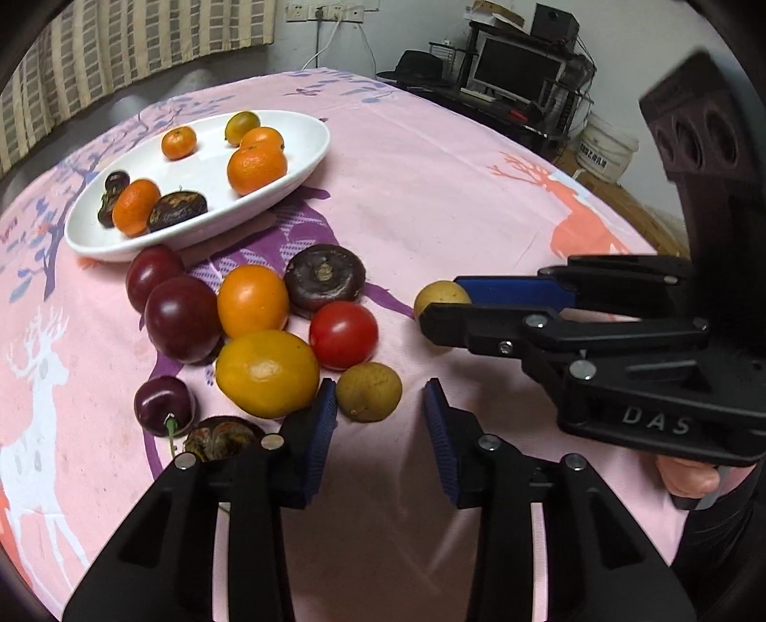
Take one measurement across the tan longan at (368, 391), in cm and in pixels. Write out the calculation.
True span ≈ 2.4 cm
Edge pixels: (363, 363), (375, 422)
Apparent span = √((375 - 363)² + (422 - 363)²) = 60 px
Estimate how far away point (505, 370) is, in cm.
13.9
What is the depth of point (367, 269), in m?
0.171
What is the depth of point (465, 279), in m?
0.134
